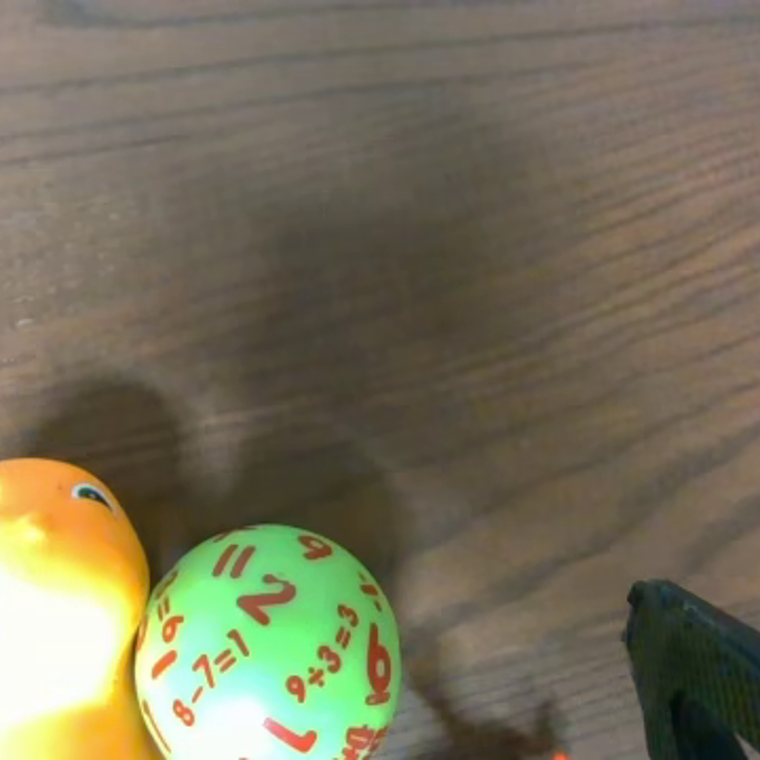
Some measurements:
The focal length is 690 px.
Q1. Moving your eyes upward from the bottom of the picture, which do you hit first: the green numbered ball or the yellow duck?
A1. the green numbered ball

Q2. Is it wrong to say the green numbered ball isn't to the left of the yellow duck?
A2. no

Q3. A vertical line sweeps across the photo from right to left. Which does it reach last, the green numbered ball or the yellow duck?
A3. the yellow duck

